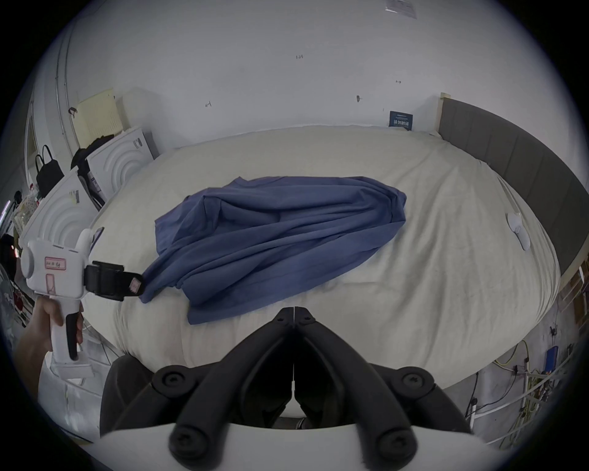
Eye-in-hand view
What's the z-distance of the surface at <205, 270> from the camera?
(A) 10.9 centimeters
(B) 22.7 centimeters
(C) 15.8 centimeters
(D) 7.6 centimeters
B
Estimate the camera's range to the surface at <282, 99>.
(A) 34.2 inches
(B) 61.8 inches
A
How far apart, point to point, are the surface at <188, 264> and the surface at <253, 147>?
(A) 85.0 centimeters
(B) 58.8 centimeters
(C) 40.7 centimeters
B
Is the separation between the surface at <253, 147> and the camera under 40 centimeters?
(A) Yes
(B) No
B
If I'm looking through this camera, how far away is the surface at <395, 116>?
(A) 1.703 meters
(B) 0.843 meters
B
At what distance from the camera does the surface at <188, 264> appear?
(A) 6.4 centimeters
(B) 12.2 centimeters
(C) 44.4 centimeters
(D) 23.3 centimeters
D
